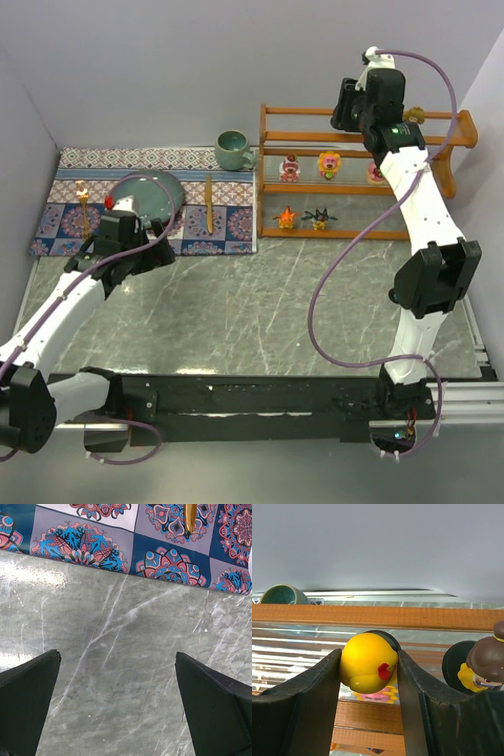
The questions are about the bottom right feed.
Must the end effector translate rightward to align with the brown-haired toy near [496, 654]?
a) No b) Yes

b) Yes

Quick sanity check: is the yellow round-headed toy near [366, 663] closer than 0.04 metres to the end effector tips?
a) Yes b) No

a) Yes

